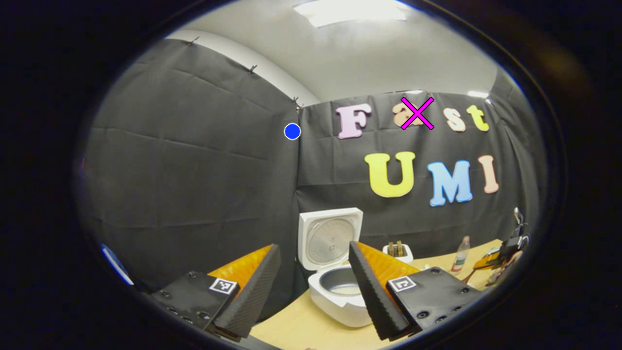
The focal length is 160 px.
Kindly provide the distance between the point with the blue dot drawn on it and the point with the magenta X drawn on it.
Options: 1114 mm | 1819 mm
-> 1114 mm
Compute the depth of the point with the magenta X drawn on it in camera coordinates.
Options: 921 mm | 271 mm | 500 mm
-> 921 mm
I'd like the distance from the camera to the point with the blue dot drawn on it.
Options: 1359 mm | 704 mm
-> 1359 mm
